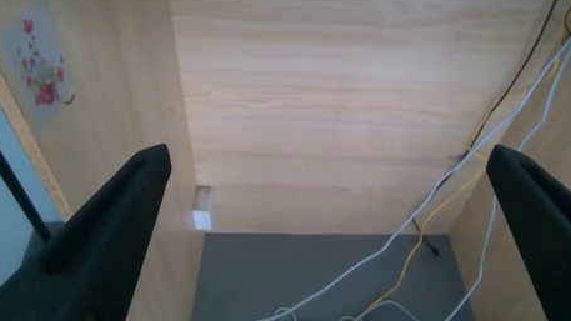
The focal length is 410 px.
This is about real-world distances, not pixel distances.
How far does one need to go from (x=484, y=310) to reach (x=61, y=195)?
3.301ft

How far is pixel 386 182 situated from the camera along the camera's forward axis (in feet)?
3.482

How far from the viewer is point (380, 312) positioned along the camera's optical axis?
41.38 inches

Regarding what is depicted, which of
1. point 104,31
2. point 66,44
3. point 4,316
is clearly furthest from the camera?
point 104,31

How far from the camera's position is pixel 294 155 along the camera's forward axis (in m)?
0.980

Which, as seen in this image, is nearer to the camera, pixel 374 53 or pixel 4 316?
pixel 4 316

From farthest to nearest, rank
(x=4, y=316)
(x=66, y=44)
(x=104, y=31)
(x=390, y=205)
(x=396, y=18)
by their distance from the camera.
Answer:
(x=390, y=205) → (x=396, y=18) → (x=104, y=31) → (x=66, y=44) → (x=4, y=316)

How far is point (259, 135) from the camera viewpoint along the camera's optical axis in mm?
931

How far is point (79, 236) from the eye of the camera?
9.5 centimetres

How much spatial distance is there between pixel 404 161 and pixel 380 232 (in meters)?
0.282

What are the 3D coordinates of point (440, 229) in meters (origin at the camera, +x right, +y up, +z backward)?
(0.445, -0.200, -1.193)

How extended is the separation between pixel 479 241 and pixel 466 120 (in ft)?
1.080

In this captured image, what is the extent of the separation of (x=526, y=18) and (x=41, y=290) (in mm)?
889

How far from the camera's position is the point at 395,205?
1125mm

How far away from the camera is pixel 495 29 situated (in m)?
0.780

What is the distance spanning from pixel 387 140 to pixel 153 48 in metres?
0.550

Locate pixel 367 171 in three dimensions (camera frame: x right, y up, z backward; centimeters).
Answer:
(20.2, -3.1, -102.8)

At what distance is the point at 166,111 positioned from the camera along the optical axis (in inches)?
28.33

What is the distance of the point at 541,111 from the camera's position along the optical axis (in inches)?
33.09

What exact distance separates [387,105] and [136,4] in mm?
533

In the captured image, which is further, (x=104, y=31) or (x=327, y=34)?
(x=327, y=34)

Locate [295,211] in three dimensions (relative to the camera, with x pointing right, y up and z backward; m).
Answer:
(0.028, -0.139, -1.121)

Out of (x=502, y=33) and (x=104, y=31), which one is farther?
(x=502, y=33)
